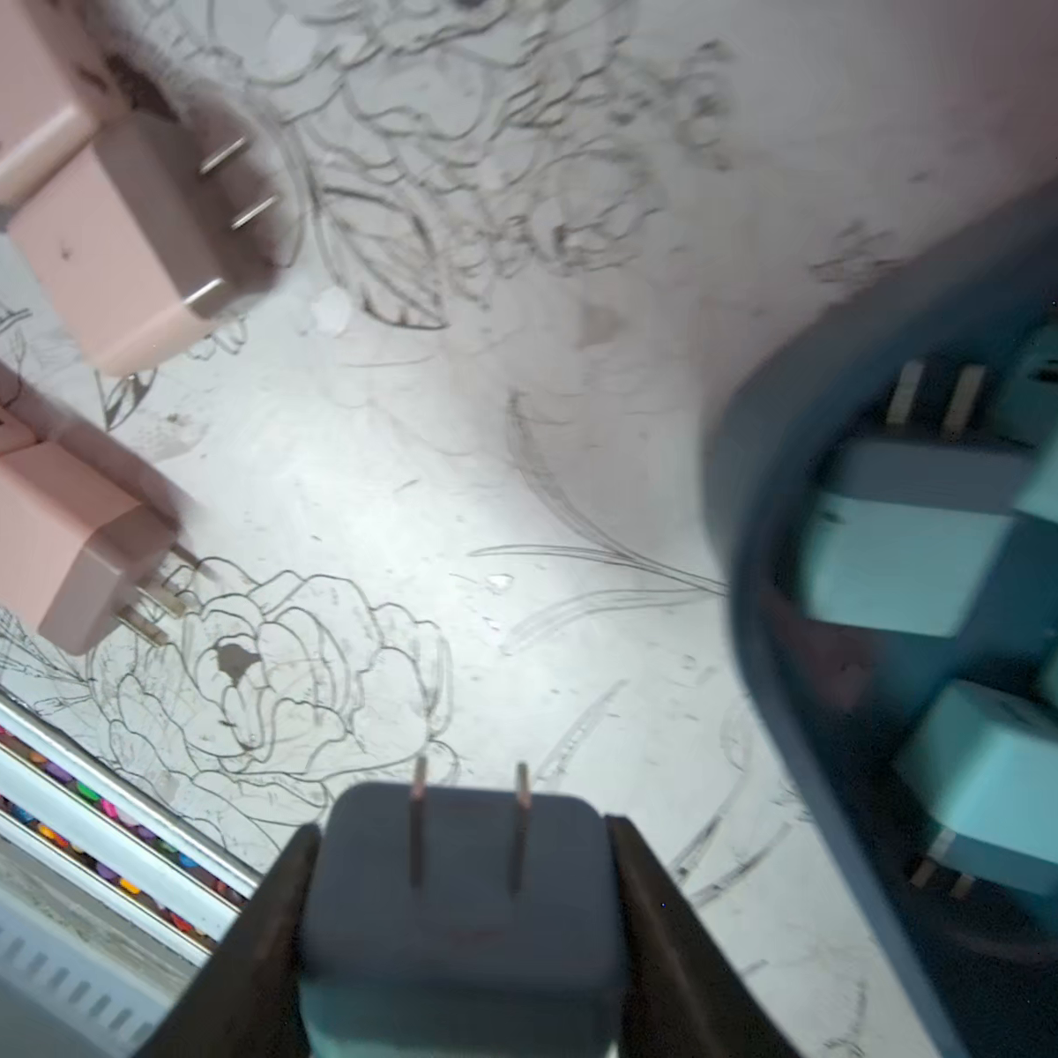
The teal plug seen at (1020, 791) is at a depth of 162 mm.
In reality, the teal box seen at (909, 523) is 44 mm wide.
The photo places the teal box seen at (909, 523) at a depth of 138 mm.
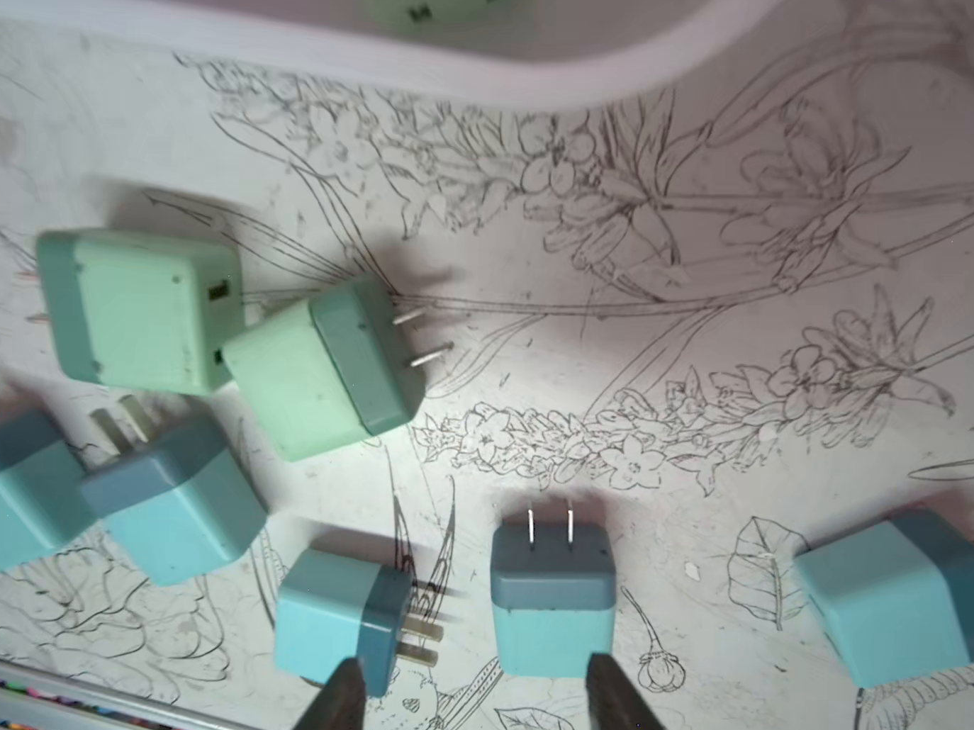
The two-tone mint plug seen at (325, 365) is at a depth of 134 mm.
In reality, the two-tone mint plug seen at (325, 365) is 49 mm wide.
